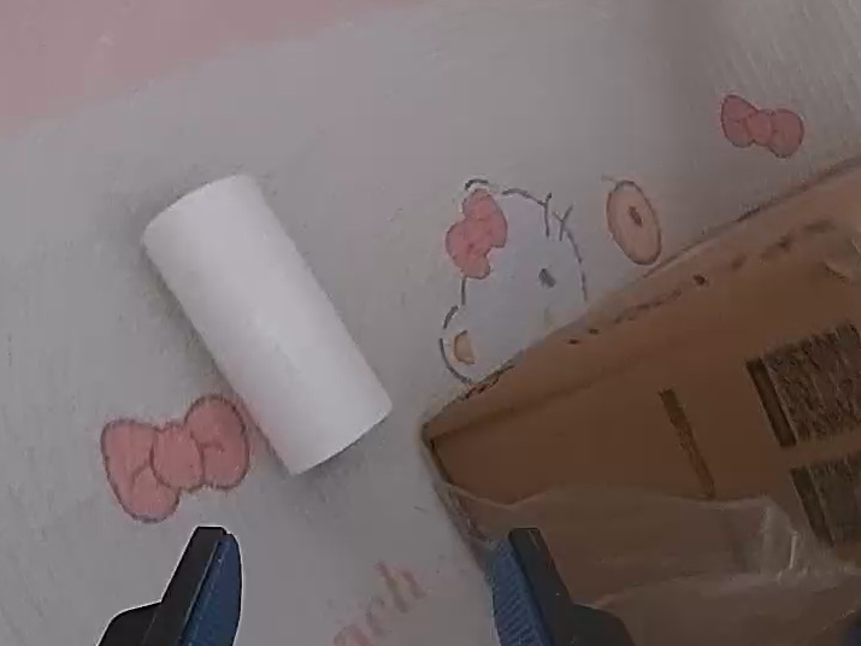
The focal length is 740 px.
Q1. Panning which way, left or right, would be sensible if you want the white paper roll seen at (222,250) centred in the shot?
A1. Left

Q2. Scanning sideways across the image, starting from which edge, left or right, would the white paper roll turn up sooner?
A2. Left

